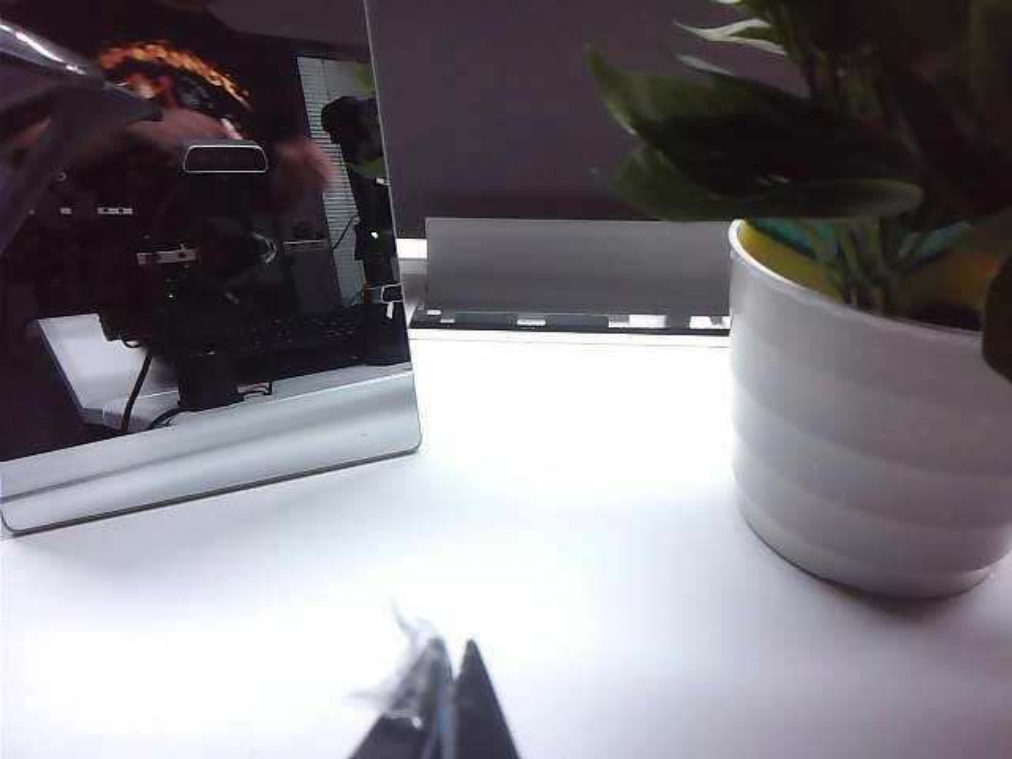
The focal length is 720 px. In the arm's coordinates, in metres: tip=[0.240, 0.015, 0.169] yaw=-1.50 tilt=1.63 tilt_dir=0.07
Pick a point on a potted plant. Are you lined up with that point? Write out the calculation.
Potted plant: at (870, 182)
Spot straight below the gripper: below the picture
Offset right in the picture ≈ 0.099 m
Offset up in the picture ≈ 0.119 m
Picture right, in the arm's axes = (cos(yaw), sin(yaw)) = (cos(-1.50), sin(-1.50)) = (0.071, -0.997)
Picture up, in the arm's axes = (-sin(yaw), cos(yaw)) = (0.997, 0.071)
Move = offset right × picture right + offset up × picture up = 0.099 × (0.071, -0.997) + 0.119 × (0.997, 0.071) = (0.126, -0.090) m
Goal = tip + move = (0.240, 0.015) + (0.126, -0.090) = (0.366, -0.075) m
Distance to move = √(0.126² + (-0.090)²) = 0.155 m
Lined up (within 0.02 m)? 0.155 ≥ 0.02, so no
